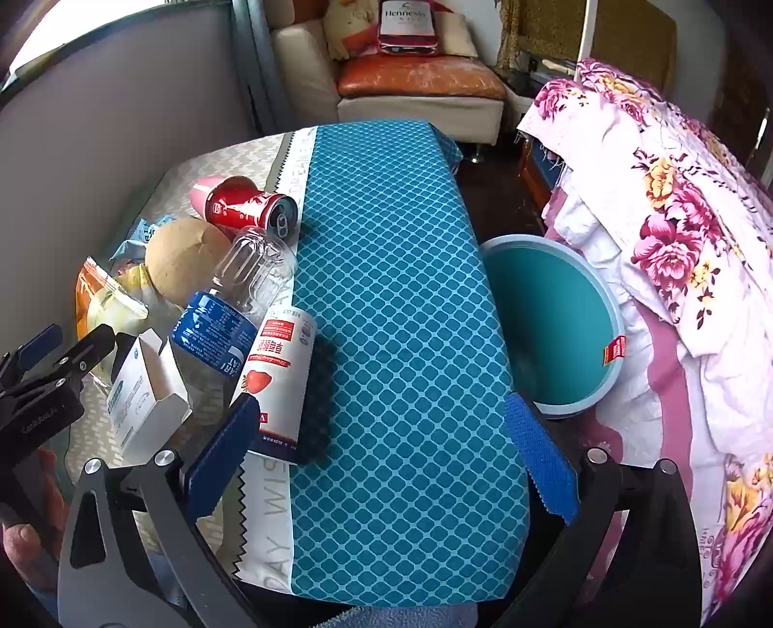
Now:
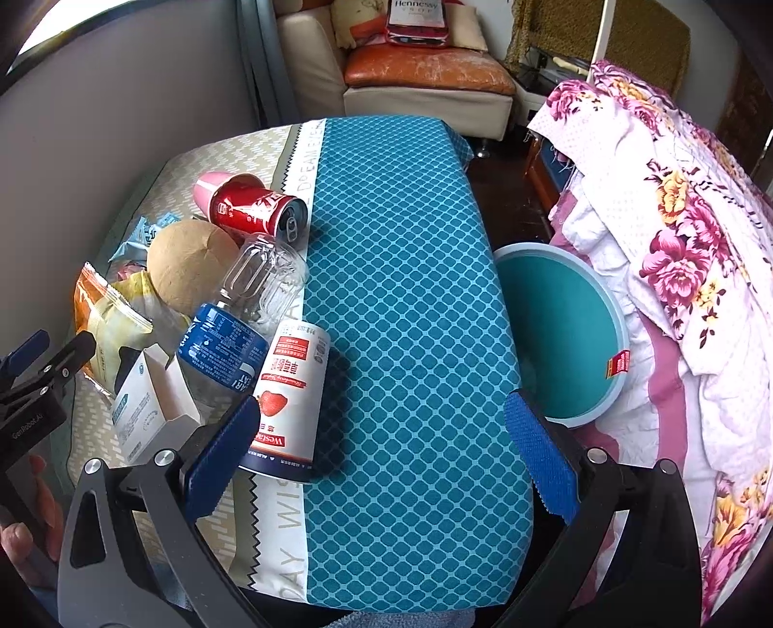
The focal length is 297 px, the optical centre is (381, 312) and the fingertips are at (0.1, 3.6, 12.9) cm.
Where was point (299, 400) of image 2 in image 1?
[283, 379]
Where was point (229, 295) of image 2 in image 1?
[221, 282]
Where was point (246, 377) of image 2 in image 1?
[235, 361]
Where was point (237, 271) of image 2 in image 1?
[229, 260]
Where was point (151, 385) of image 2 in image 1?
[144, 369]
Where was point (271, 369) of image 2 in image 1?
[258, 350]
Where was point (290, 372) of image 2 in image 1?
[275, 352]
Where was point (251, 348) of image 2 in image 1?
[240, 332]
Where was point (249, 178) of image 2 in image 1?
[242, 180]
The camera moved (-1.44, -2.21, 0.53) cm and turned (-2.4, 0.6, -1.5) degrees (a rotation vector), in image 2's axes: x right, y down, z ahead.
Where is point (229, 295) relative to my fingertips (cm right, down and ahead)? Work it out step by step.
Same point in image 1: (221, 282)
Lens distortion: too large to triangulate
Depth ≈ 19.5 cm
Right of the camera ≈ -11.0 cm
Down from the camera ≈ -1.2 cm
Offset = (right, down, depth) - fingertips = (-11.0, -1.2, 19.5) - (0.1, 3.6, 12.9) = (-11.1, -4.8, 6.6) cm
Between the fingers? no
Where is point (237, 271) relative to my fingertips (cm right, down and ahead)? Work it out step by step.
Same point in image 1: (229, 260)
Lens distortion: too large to triangulate
Depth ≈ 20.3 cm
Right of the camera ≈ -10.8 cm
Down from the camera ≈ -3.0 cm
Offset = (right, down, depth) - fingertips = (-10.8, -3.0, 20.3) - (0.1, 3.6, 12.9) = (-10.9, -6.6, 7.4) cm
Between the fingers? no
